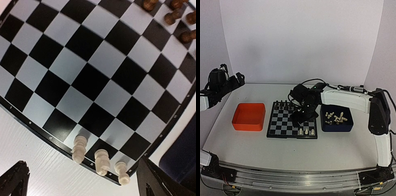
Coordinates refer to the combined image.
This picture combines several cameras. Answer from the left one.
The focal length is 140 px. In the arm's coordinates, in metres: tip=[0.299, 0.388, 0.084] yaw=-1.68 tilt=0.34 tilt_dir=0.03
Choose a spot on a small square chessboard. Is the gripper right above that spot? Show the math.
Small square chessboard: pixel (90, 81)
Spot straight below the gripper: (85, 134)
Offset right in the image ~ 0.006 m
Offset up in the image ~ 0.062 m
Image right, in the arm's axes = (cos(yaw), sin(yaw)) = (cos(-1.68), sin(-1.68)) = (-0.109, -0.994)
Image up, in the arm's axes = (-sin(yaw), cos(yaw)) = (0.994, -0.109)
Move = offset right * image right + offset up * image up = 0.006 * (-0.109, -0.994) + 0.062 * (0.994, -0.109) = (0.061, -0.013) m
Target = tip + move = (0.299, 0.388) + (0.061, -0.013) = (0.360, 0.375) m
Distance to move = sqrt(0.061**2 + (-0.013)**2) = 0.062 m
Lined up (within 0.02 m)? 0.062 >= 0.02, so no
